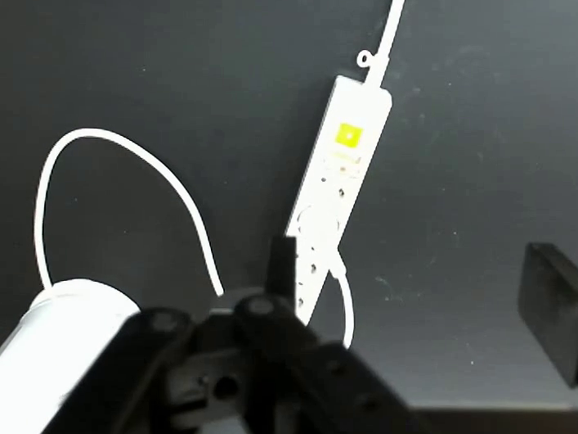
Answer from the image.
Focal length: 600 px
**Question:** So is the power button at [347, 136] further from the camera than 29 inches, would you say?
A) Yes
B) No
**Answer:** B

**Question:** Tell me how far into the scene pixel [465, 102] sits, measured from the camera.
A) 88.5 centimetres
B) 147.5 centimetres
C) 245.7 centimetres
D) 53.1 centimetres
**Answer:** D

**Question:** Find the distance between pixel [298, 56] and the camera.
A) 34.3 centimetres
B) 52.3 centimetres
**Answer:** B

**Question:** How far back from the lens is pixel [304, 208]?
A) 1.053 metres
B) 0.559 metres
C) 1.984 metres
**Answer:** B

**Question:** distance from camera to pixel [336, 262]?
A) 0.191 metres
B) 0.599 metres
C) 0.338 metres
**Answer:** B

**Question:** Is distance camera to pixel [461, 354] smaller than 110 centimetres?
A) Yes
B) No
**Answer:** A

